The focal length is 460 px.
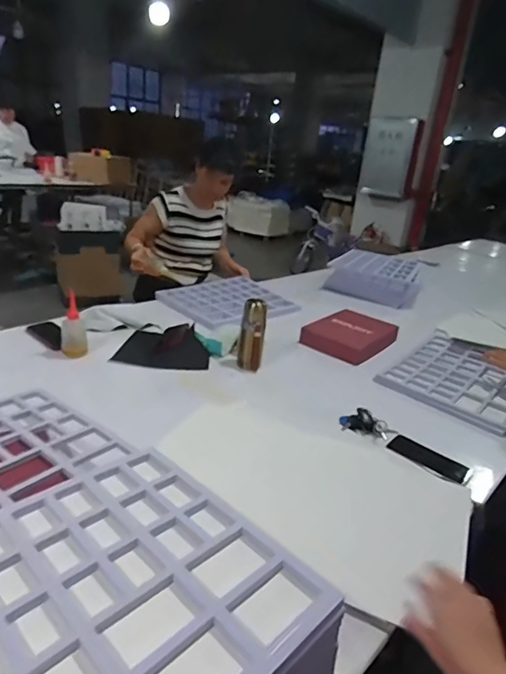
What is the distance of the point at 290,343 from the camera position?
152.5cm

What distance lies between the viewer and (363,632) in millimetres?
604

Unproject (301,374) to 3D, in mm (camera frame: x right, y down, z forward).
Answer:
(145, 113, 1391)

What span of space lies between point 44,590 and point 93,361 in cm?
86.7

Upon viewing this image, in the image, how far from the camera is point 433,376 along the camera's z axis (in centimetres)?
139.1

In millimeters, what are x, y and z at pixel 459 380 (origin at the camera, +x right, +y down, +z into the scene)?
(617, 129, 1385)

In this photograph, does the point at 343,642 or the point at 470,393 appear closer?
the point at 343,642

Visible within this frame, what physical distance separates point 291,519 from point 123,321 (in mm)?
806

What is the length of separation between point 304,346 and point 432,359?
410 millimetres

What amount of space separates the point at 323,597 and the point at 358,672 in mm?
180

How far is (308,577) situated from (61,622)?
0.251 m

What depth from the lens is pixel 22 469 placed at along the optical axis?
0.758 metres

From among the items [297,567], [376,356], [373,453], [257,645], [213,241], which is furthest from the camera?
[213,241]

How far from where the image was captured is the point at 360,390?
4.248 ft

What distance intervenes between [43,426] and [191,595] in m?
0.529

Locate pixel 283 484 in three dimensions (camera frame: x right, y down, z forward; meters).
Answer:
(0.071, 0.342, 1.073)

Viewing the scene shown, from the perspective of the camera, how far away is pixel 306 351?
4.868 ft

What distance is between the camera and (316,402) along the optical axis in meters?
1.318

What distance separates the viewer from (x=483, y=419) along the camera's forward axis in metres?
1.188

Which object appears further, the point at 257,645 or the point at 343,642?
the point at 343,642

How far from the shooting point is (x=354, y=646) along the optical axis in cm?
59.2

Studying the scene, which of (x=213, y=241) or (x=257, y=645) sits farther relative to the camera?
(x=213, y=241)

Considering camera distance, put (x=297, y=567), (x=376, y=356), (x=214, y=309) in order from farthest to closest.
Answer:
(x=214, y=309), (x=376, y=356), (x=297, y=567)
